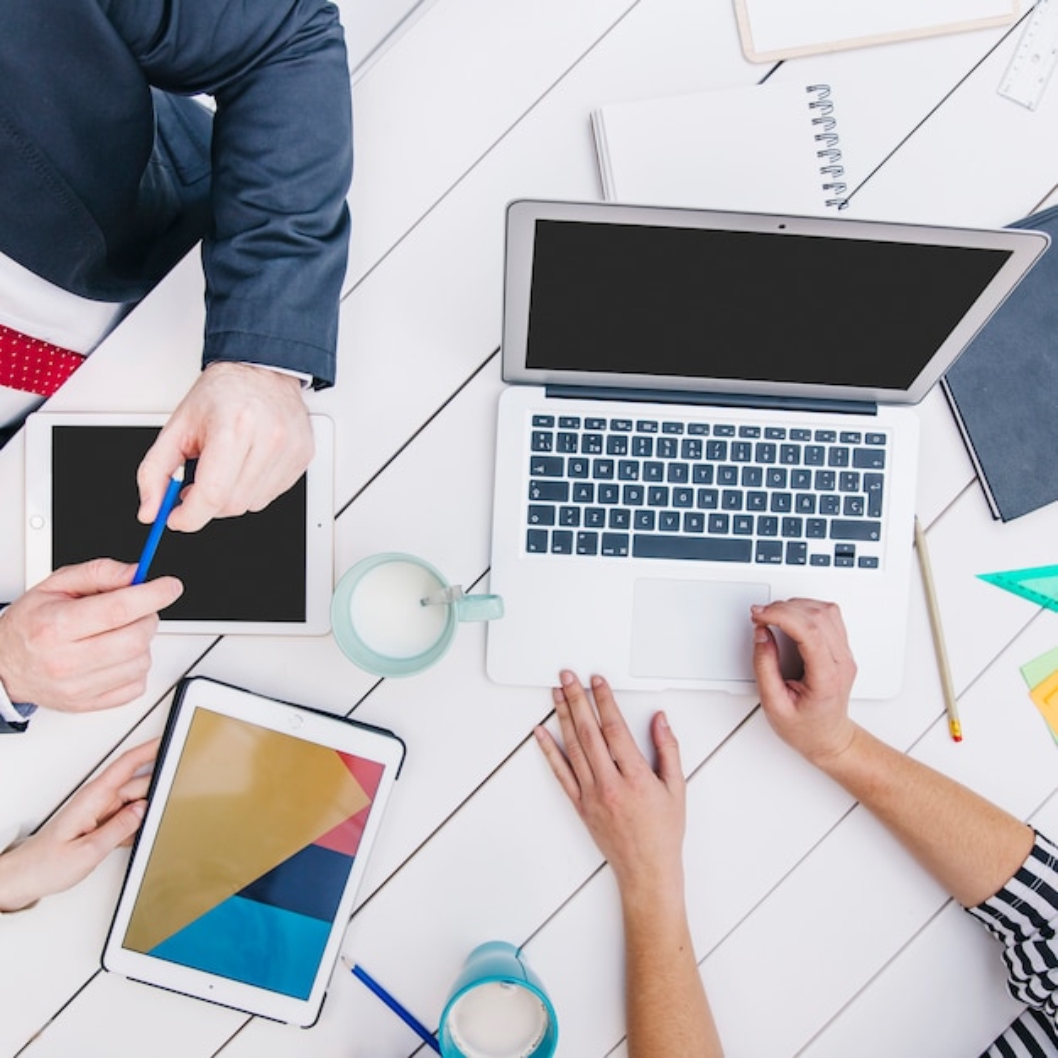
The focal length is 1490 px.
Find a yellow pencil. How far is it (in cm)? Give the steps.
Pixel: (937, 632)
Opposite edges: (916, 516), (957, 741)
Size in the image = sqrt((957 - 916)**2 + (741 - 516)**2) = 229 px
Real size ~ 18.1 cm
Distance = focal length * real size / size in the image = 1490 * 18.1 / 229 = 117.8 cm
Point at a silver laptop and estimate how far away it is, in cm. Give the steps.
Pixel: (715, 430)
Opposite edges: (492, 673), (913, 227)
Size in the image = sqrt((913 - 492)**2 + (673 - 227)**2) = 613 px
Real size ~ 47.6 cm
Distance = focal length * real size / size in the image = 1490 * 47.6 / 613 = 115.7 cm
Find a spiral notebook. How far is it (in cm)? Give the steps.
Pixel: (727, 149)
Opposite edges: (595, 149), (842, 149)
Size in the image = 842 - 595 = 247 px
Real size ~ 19.2 cm
Distance = focal length * real size / size in the image = 1490 * 19.2 / 247 = 115.8 cm
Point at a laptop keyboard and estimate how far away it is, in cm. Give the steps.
Pixel: (705, 492)
Opposite edges: (529, 482), (881, 499)
Size in the image = sqrt((881 - 529)**2 + (499 - 482)**2) = 352 px
Real size ~ 27.4 cm
Distance = focal length * real size / size in the image = 1490 * 27.4 / 352 = 116.0 cm
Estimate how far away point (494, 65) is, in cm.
117.9
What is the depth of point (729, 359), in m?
1.105
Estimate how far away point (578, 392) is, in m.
1.155
